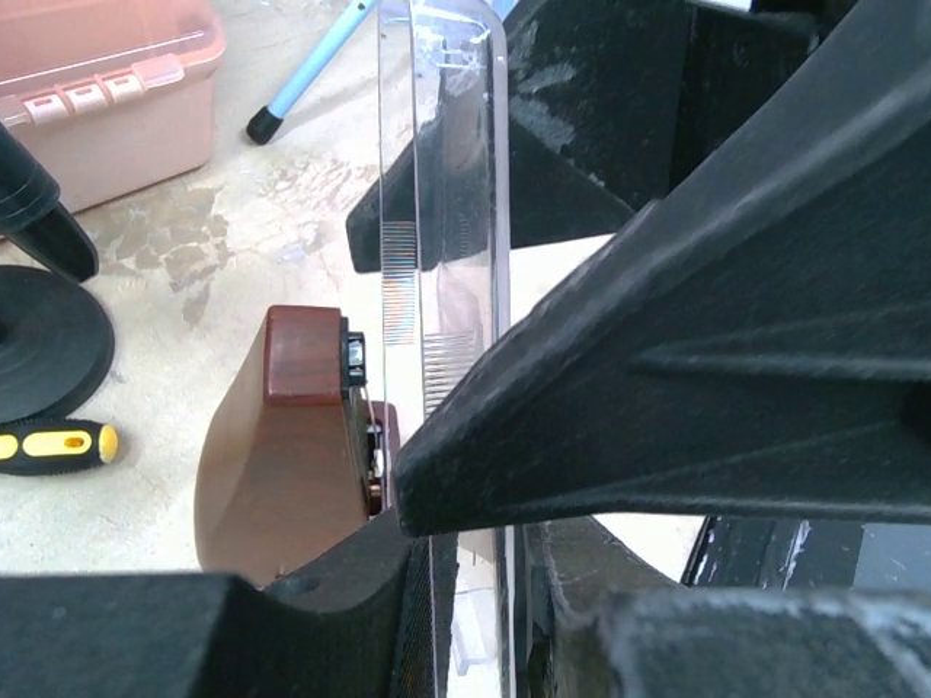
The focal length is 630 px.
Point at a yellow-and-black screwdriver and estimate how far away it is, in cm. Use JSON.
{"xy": [35, 447], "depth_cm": 31.7}
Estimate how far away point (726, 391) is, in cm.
7.9
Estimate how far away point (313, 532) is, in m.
0.29
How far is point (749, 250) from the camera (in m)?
0.07
